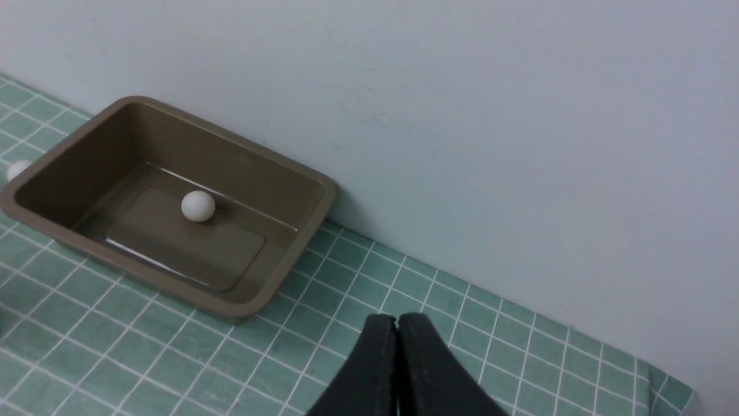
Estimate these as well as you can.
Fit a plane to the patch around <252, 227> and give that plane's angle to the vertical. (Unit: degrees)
90
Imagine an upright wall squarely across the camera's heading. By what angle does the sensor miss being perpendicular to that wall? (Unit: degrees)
43
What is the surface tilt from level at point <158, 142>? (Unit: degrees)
87
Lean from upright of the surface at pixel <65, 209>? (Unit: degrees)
14
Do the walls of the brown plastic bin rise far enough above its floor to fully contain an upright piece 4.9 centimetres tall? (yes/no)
yes
